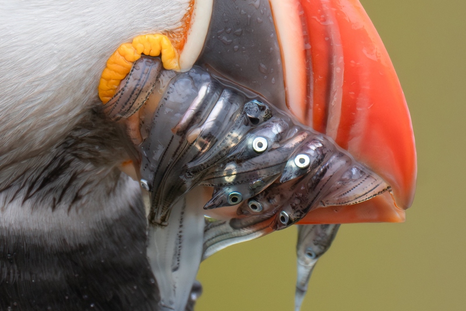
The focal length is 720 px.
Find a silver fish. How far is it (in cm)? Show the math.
Pixel: (310, 254)
Edge pixels: (295, 310), (320, 224)
Apparent span = √((320 - 295)² + (310 - 224)²) = 90 px
Actual span ≈ 1.4 cm
Depth = focal length × actual span / apparent span = 720 × 1.4 / 90 = 11.2 cm
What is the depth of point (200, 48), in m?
0.09
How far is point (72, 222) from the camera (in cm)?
10.2
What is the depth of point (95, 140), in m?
0.10
